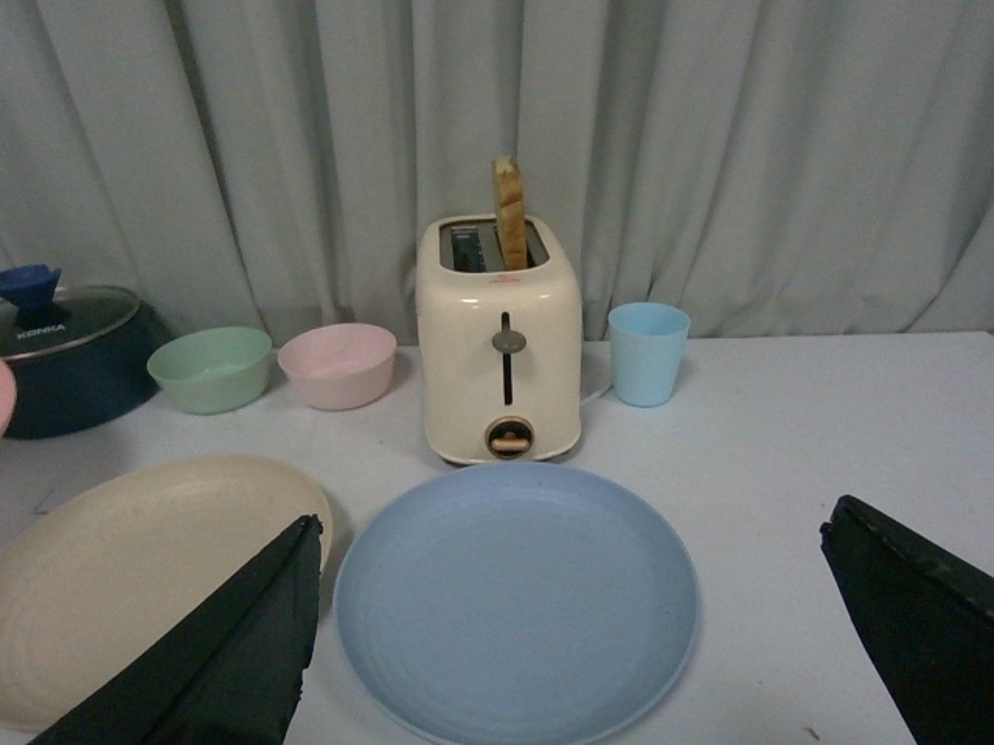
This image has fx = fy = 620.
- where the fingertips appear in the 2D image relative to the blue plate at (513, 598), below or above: Above.
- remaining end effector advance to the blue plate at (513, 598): 20.1 centimetres.
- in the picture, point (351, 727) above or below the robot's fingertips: Below.
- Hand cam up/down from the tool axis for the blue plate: Down.
